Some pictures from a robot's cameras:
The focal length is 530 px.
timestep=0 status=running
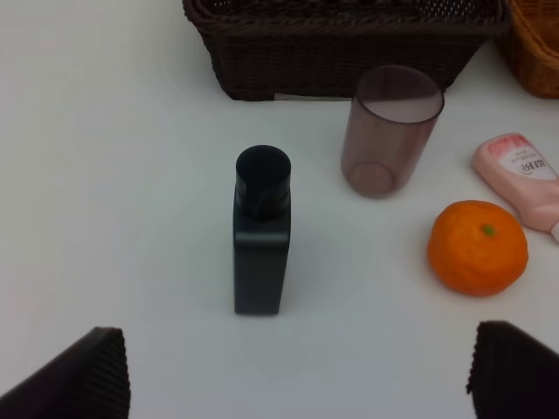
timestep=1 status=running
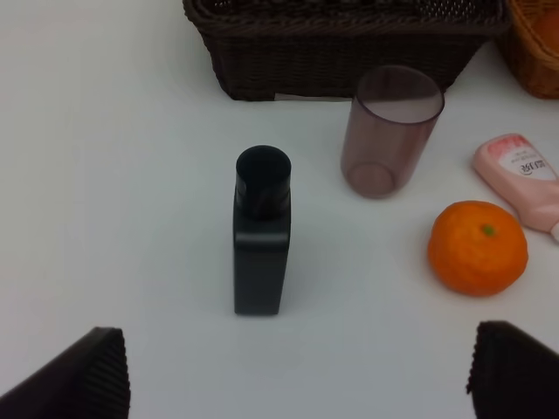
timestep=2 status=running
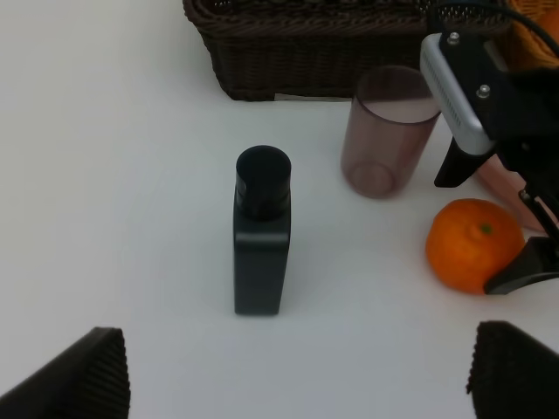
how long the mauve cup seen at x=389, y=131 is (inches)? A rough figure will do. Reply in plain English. It comes to about 5 inches.
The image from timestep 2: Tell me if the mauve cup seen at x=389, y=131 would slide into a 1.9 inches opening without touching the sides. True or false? False.
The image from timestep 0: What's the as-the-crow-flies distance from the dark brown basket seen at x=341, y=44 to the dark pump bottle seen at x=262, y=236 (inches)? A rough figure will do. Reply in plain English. ~10 inches
